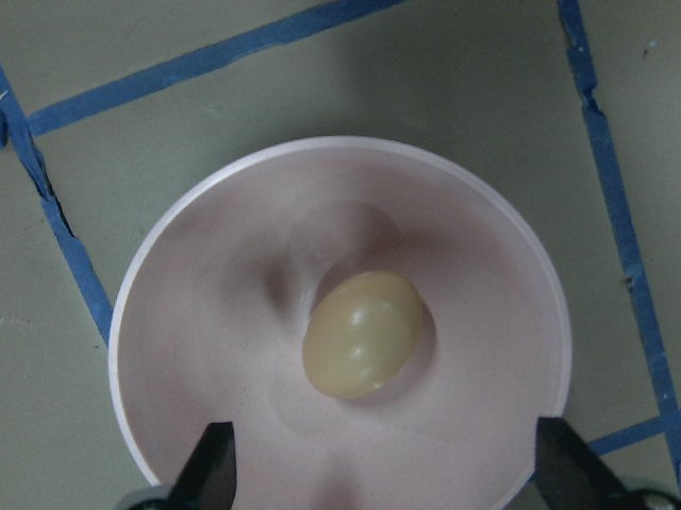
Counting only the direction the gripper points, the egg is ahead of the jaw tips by 3.1 cm.
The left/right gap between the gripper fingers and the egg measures 0.5 cm left.
